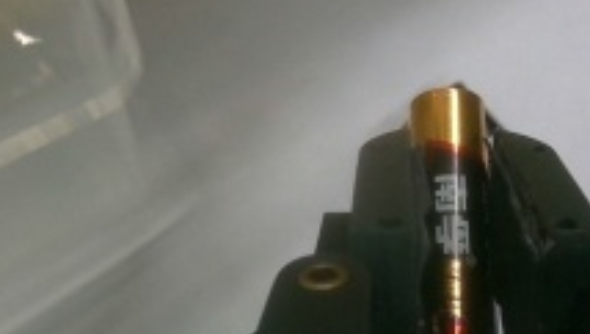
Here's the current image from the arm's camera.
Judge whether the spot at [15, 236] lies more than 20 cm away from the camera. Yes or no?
No.
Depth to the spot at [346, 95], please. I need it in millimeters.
I'd estimate 185 mm.
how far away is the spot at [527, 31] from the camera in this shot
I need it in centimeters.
That's 20.2 cm.
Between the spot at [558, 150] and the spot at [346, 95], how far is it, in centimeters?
7.1 cm
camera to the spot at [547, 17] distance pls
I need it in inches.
The camera is 8.1 in from the spot at [547, 17].
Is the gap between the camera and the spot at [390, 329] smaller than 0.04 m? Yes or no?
No.
